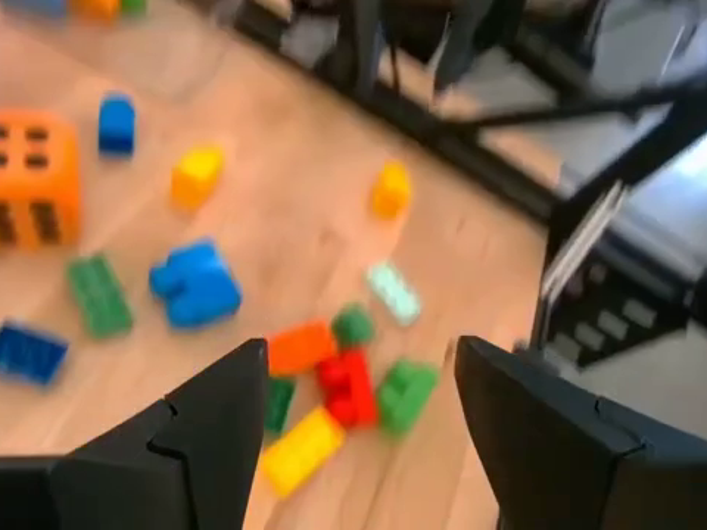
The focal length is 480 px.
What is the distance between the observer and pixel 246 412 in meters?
0.084

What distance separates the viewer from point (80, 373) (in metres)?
0.338

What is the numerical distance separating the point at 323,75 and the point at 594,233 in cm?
39.2

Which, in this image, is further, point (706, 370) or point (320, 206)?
point (706, 370)

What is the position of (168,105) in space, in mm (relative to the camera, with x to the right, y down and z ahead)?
(-204, -176, 509)

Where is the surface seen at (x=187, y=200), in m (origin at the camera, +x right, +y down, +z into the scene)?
(-0.160, -0.062, 0.448)

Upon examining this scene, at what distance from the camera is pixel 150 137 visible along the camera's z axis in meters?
0.477

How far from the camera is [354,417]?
38.7 cm

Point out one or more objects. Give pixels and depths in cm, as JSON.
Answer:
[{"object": "orange die", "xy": [18, 181], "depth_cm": 31.1}]

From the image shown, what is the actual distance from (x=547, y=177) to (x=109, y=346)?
64.1 centimetres

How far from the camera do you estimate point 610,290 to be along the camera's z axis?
0.691m

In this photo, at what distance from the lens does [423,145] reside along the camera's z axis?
2.120 ft

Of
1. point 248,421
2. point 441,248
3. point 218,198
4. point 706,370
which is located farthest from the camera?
point 706,370

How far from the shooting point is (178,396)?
73 mm

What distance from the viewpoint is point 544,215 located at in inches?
26.18

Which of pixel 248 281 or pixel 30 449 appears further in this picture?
pixel 248 281

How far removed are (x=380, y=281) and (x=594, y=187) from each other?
0.310m
